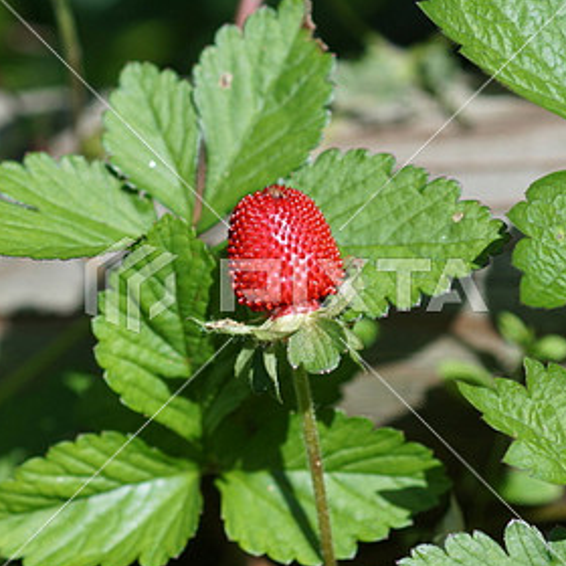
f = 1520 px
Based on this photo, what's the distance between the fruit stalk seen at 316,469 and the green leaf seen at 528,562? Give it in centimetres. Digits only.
2.3
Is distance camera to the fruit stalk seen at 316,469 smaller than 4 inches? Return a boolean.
false
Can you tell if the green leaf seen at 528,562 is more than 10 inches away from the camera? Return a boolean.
false
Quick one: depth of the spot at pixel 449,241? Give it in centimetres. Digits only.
15.7
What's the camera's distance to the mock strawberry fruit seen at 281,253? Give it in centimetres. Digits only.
14.7
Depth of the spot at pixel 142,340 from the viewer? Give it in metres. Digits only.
0.160
